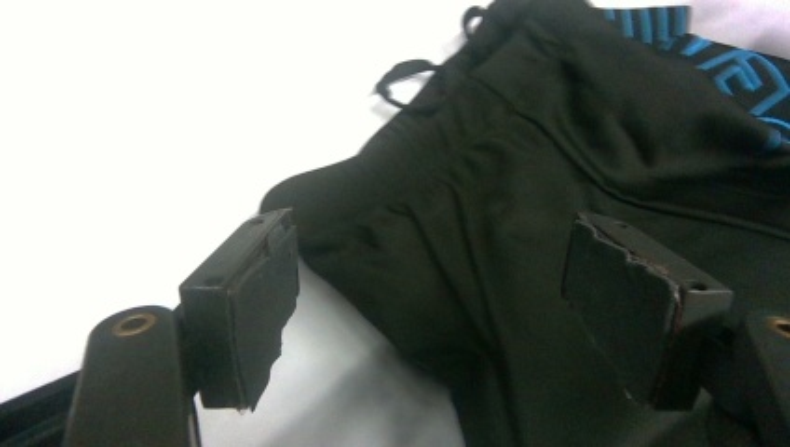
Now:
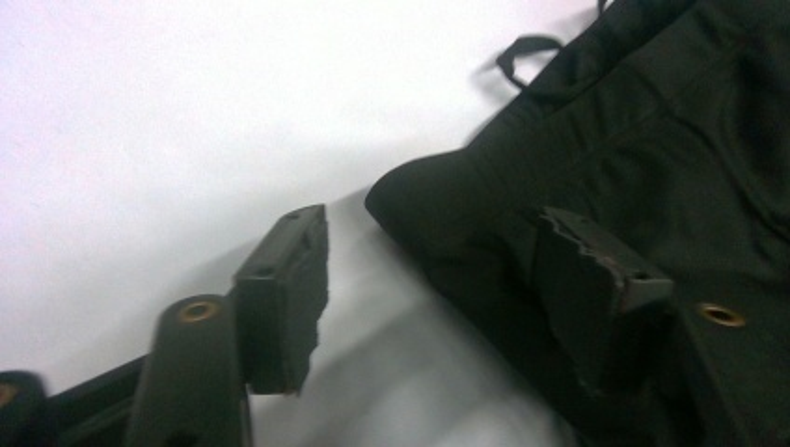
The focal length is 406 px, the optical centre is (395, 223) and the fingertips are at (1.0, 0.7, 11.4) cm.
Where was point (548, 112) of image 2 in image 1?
[420, 122]
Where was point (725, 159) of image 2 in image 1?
[563, 141]
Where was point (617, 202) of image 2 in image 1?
[476, 188]
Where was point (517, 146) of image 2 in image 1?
[392, 152]
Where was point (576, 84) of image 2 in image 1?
[444, 96]
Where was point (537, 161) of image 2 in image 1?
[409, 163]
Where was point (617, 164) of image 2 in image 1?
[475, 158]
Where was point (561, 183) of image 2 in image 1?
[429, 178]
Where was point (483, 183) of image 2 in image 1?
[363, 186]
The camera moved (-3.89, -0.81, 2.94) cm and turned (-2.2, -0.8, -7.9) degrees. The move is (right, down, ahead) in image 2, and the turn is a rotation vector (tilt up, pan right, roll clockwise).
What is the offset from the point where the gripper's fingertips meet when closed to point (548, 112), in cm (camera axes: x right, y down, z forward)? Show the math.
Match in image 1: (420, 122)
Lens distortion: small
Without the rotation = (420, 122) rotated by (2.2, 0.8, 7.9) degrees = (441, 110)
Disparity in x = 441 − 548 = -107 px
Pixels from centre = 441 − 395 = 46 px
Depth = (focal length × move right − pixels from centre × move ahead) ÷ disparity = (406 × (-3.89) − 46 × 2.94) ÷ (-107) = (-1579.34 − 135.24) ÷ (-107) = -1714.58 ÷ (-107) = 16.0 cm
Right of the camera = (x − centre x) × depth ÷ focal length = (548 − 395) × 16.0 ÷ 406 = 6.0 cm
Down from the camera = (y − centre y) × depth ÷ focal length = (112 − 223) × 16.0 ÷ 406 = -4.4 cm
From the fingertips = (right, down, depth) − fingertips = (6.0, -4.4, 16.0) − (1.0, 0.7, 11.4) = (5.0, -5.1, 4.6) cm
Between the fingers? no
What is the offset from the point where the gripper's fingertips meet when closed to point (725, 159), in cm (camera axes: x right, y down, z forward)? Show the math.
Match in image 1: (563, 141)
Lens distortion: small
Without the rotation = (563, 141) rotated by (2.2, 0.8, 7.9) degrees = (582, 149)
Disparity in x = 582 − 725 = -143 px
Pixels from centre = 582 − 395 = 187 px
Depth = (focal length × move right − pixels from centre × move ahead) ÷ disparity = (406 × (-3.89) − 187 × 2.94) ÷ (-143) = (-1579.34 − 549.78) ÷ (-143) = -2129.12 ÷ (-143) = 14.9 cm
Right of the camera ≈ 12.3 cm
Down from the camera ≈ -2.4 cm
From the fingertips = (right, down, depth) − fingertips = (12.3, -2.4, 14.9) − (1.0, 0.7, 11.4) = (11.3, -3.1, 3.5) cm
Between the fingers? no
